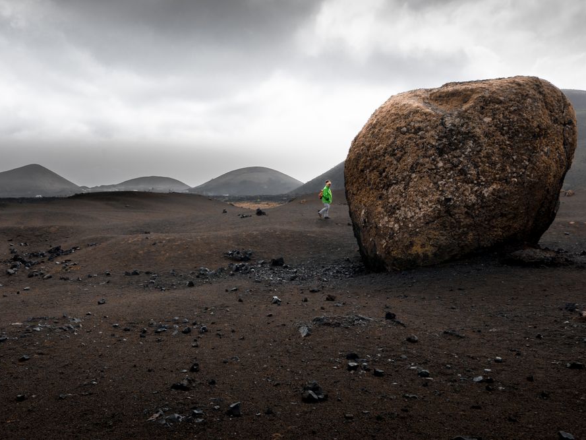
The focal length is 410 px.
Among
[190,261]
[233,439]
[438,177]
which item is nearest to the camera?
[233,439]

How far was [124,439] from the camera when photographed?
10.0ft

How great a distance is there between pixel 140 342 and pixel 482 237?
21.1 feet

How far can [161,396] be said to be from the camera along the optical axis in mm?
3704

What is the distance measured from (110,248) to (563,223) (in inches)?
572

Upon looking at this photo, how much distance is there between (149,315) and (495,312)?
16.8 feet

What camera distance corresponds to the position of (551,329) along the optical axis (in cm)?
493

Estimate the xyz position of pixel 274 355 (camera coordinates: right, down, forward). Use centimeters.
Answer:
(-21, 155, 464)

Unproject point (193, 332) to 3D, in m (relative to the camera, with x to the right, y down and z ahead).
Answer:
(-1.37, 1.55, 5.55)

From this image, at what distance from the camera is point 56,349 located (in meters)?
4.90

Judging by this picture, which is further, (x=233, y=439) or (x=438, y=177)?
(x=438, y=177)

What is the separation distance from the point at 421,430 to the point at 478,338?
7.18 feet

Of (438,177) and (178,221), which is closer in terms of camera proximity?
(438,177)

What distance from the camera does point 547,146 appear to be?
800 centimetres

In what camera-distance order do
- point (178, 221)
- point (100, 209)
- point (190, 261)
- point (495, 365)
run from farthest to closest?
point (100, 209), point (178, 221), point (190, 261), point (495, 365)

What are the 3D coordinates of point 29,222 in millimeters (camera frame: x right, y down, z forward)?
(-12494, 128, 18941)

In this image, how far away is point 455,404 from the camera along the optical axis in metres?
3.43

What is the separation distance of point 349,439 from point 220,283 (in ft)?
20.1

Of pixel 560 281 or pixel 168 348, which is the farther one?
pixel 560 281

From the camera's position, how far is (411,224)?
8.11m

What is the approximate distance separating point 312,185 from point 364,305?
73722 mm

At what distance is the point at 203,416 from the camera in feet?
11.0

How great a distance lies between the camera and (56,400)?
12.0 feet
